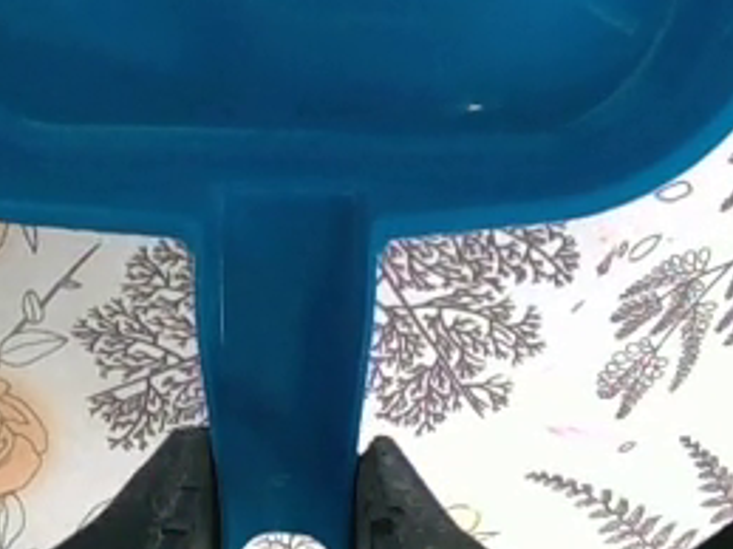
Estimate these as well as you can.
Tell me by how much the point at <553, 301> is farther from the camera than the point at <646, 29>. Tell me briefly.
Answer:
by 4.3cm
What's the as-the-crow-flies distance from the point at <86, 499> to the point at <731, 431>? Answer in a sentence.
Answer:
It's about 11.7cm.
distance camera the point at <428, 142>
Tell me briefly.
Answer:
14.4cm.
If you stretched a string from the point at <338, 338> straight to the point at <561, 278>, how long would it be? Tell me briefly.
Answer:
Around 6.5cm, point to point.
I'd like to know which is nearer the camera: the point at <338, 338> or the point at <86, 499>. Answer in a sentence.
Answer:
That's the point at <338, 338>.
